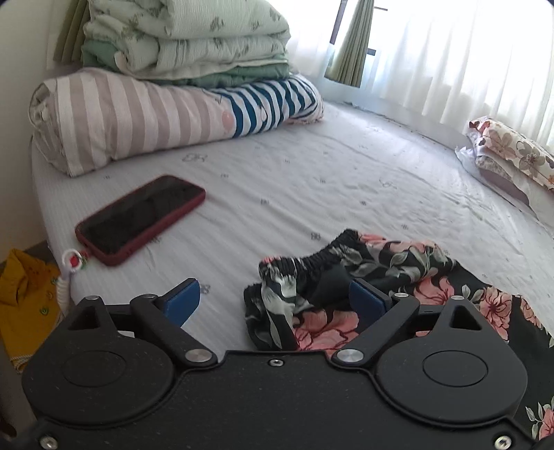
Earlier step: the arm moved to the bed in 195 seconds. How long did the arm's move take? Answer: 195 seconds
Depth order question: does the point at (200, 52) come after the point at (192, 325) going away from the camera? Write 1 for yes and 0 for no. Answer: 1
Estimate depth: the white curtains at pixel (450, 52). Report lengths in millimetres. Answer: 1070
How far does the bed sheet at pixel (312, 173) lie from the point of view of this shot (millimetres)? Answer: 475
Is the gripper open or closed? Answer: Open
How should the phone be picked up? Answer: Gently, by its edges
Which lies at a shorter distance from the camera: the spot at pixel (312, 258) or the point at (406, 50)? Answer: spot at pixel (312, 258)
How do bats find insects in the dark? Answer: Many bats make high-pitched calls and listen for the echoes.
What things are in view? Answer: A black gripper, a bed, a phone, a dark floral garment, folded bedding, a striped roll, a patterned pillow, curtains and something yellow.
